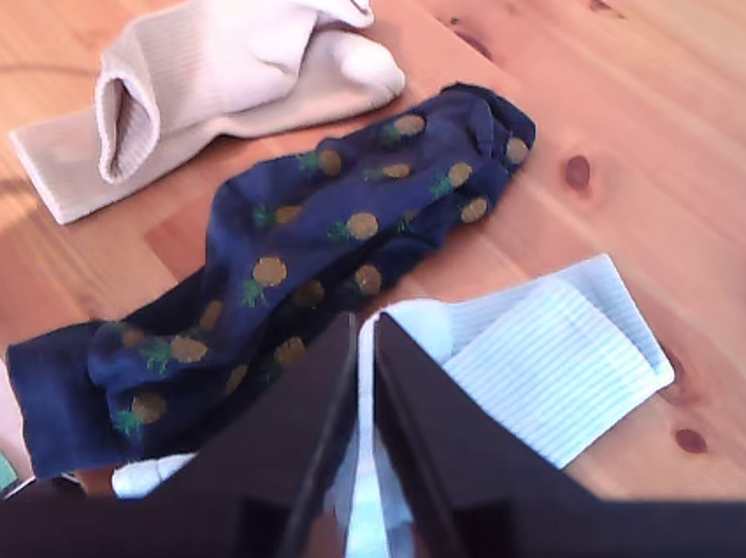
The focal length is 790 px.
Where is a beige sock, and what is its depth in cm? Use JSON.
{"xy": [248, 79], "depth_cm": 46.0}
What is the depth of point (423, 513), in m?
0.086
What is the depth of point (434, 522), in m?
0.081
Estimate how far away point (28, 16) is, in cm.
51.6
